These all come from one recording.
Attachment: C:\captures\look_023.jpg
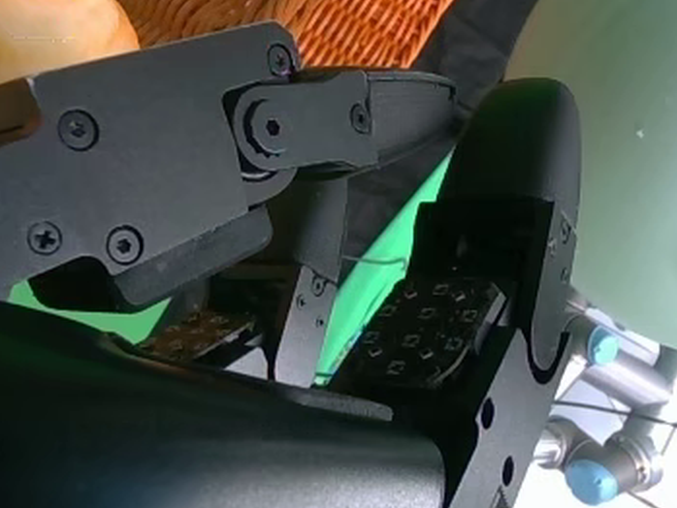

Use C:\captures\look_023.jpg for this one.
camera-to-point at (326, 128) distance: 14.1 cm.
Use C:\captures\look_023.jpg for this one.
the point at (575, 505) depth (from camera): 189.8 cm.
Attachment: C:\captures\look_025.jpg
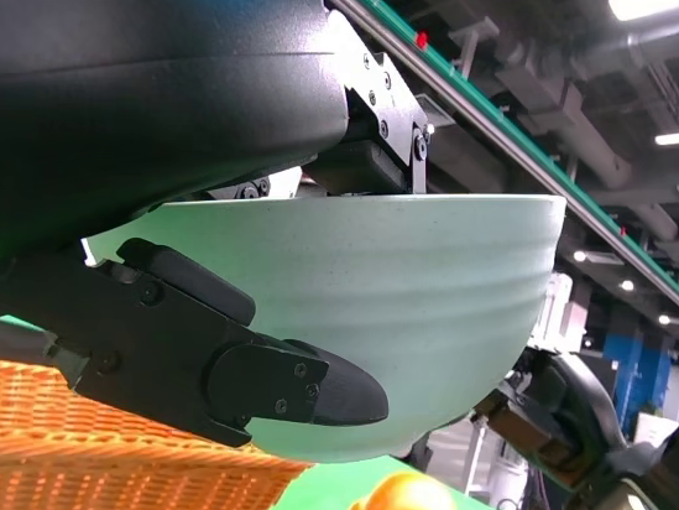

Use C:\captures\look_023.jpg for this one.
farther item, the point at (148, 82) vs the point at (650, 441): The point at (650, 441).
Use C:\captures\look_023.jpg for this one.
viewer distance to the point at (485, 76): 96.8 cm.
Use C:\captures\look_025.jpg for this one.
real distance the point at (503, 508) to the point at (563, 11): 332.4 cm.
